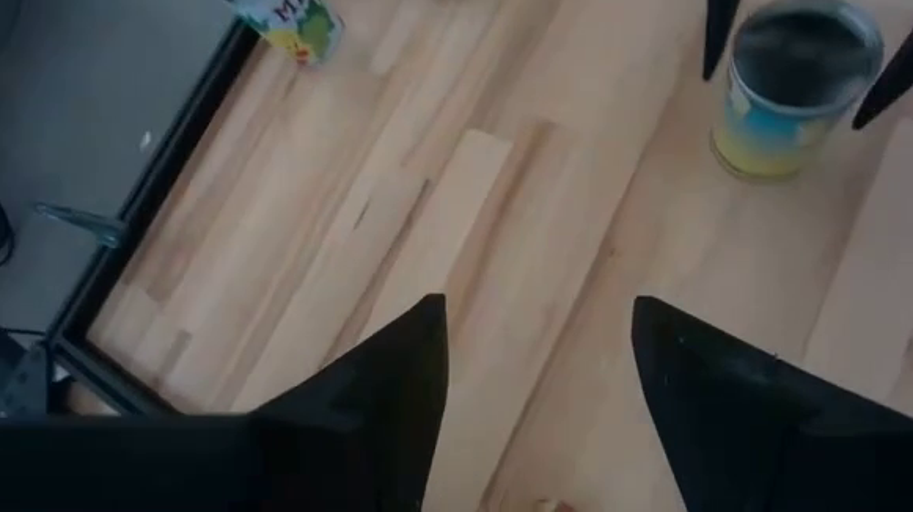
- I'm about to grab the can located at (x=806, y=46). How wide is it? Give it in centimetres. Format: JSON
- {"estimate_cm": 6.5}
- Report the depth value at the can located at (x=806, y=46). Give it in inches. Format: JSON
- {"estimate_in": 10.1}
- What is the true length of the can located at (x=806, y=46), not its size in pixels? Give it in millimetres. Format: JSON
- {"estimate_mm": 116}
